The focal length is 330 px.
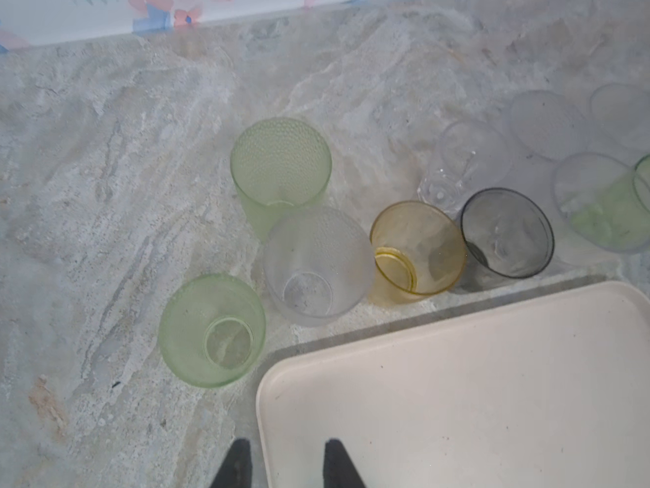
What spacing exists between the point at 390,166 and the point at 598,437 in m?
0.300

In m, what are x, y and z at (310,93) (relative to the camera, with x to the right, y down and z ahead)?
(-0.020, -0.169, 0.414)

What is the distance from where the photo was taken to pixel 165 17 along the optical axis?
0.440m

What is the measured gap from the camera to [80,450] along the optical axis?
24.4cm

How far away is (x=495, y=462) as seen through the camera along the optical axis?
28.4cm

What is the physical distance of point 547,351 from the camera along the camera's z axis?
1.071 ft

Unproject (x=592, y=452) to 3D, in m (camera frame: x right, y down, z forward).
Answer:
(0.226, 0.166, 0.299)

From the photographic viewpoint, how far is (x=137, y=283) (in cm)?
30.1

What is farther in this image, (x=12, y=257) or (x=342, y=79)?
(x=342, y=79)

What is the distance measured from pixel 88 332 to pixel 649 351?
0.520m

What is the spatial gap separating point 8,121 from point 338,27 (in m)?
0.413

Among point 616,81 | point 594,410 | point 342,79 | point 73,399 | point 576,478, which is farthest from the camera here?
point 616,81

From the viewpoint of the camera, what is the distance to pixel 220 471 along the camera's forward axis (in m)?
0.075

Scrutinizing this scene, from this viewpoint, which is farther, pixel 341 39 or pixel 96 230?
pixel 341 39

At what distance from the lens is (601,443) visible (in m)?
0.302

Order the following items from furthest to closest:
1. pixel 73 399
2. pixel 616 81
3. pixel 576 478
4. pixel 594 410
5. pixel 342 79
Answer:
1. pixel 616 81
2. pixel 342 79
3. pixel 594 410
4. pixel 576 478
5. pixel 73 399

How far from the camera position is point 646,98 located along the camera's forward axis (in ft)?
1.165

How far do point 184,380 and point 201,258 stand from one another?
13.9cm

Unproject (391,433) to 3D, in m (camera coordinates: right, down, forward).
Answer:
(0.055, 0.151, 0.281)

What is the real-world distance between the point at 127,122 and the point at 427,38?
0.393 m

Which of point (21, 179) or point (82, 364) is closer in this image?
point (82, 364)

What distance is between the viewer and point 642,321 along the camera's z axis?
0.349 metres

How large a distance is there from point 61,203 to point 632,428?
572mm
